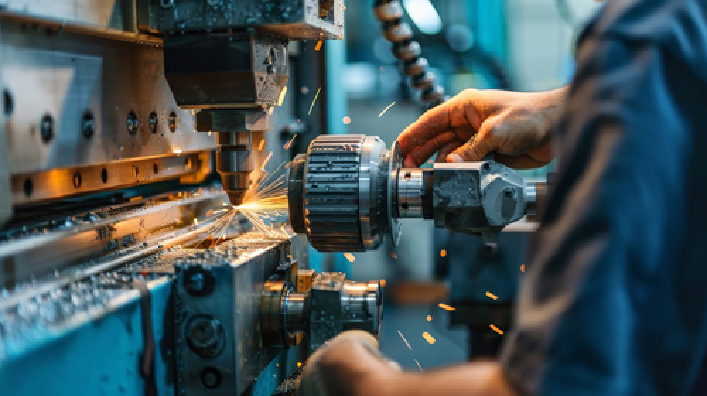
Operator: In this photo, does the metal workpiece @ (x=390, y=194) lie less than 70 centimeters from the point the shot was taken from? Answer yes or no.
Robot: no
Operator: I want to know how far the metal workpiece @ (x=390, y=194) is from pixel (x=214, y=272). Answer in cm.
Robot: Roughly 20.8 centimeters in a straight line.
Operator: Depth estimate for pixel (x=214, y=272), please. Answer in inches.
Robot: That's 34.3 inches.
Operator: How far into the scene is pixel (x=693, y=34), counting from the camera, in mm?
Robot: Somewhere near 656 millimeters.
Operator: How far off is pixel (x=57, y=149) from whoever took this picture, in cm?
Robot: It's roughly 86.3 centimeters from the lens.
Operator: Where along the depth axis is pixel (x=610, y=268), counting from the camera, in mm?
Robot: 642 millimeters from the camera.
